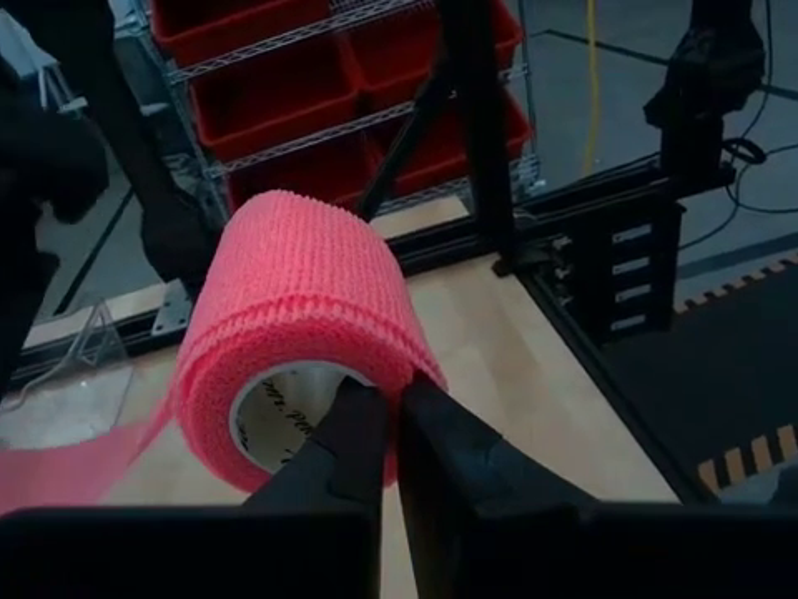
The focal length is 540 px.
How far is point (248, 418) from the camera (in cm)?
10.2
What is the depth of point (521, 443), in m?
0.42
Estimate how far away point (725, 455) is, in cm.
113.7
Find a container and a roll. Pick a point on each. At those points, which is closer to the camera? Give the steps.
Container: pixel (278, 97), depth ≈ 189.8 cm
Roll: pixel (305, 318), depth ≈ 9.4 cm
Compare the depths: 9.4 < 189.8
Closer to the camera: roll
